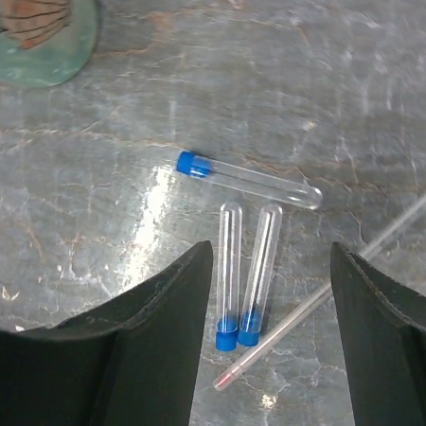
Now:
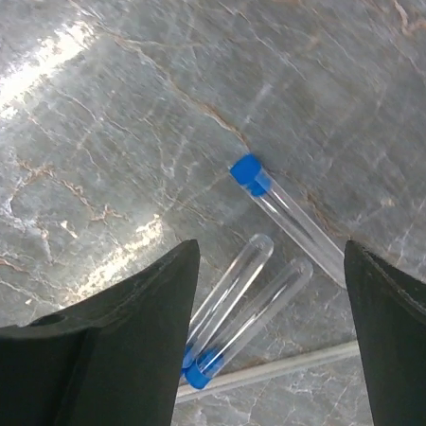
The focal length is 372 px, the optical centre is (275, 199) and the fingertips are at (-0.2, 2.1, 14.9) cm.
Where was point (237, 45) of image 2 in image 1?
[140, 92]
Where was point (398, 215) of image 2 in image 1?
[324, 129]
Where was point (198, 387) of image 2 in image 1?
[250, 345]
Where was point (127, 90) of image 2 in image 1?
[96, 160]
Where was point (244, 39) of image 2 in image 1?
[142, 85]
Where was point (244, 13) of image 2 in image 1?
[133, 71]
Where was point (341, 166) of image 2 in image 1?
[255, 121]
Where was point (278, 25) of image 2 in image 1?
[156, 62]
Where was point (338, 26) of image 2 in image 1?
[191, 36]
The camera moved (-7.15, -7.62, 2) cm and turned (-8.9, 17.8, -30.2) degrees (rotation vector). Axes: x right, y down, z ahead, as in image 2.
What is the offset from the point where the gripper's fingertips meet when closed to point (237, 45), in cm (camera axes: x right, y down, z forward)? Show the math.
Match in image 1: (140, 92)
Lens distortion: small
With the camera's turn undone = (140, 92) rotated by (8.9, -17.8, 30.2) degrees = (90, -98)
Parallax in x = 90 - 237 = -147 px
Pixels from centre = 90 - 275 = -185 px
Depth = (focal length × move right - pixels from centre × move ahead) / parallax = (372 × (-7.15) - (-185) × 2) / (-147) = (-2659.8 - (-370)) / (-147) = -2289.8 / (-147) = 15.6 cm
Right of the camera = (x - centre x) × depth / focal length = (237 - 275) × 15.6 / 372 = -1.6 cm
Down from the camera = (y - centre y) × depth / focal length = (45 - 199) × 15.6 / 372 = -6.5 cm
Offset = (right, down, depth) - fingertips = (-1.6, -6.5, 15.6) - (-0.2, 2.1, 14.9) = (-1.4, -8.6, 0.7) cm
If I closed now, would that point be between the fingertips? no
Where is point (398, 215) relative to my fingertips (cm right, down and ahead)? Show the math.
Match in image 1: (324, 129)
Lens distortion: small
With the camera's turn undone = (324, 129) rotated by (8.9, -17.8, 30.2) degrees = (257, 75)
Parallax in x = 257 - 398 = -141 px
Pixels from centre = 257 - 275 = -18 px
Depth = (focal length × move right - pixels from centre × move ahead) / parallax = (372 × (-7.15) - (-18) × 2) / (-141) = (-2659.8 - (-36)) / (-141) = -2623.8 / (-141) = 18.6 cm
Right of the camera = (x - centre x) × depth / focal length = (398 - 275) × 18.6 / 372 = 6.2 cm
Down from the camera = (y - centre y) × depth / focal length = (215 - 199) × 18.6 / 372 = 0.8 cm
Offset = (right, down, depth) - fingertips = (6.2, 0.8, 18.6) - (-0.2, 2.1, 14.9) = (6.4, -1.3, 3.7) cm
If I closed now, would that point be between the fingertips? no
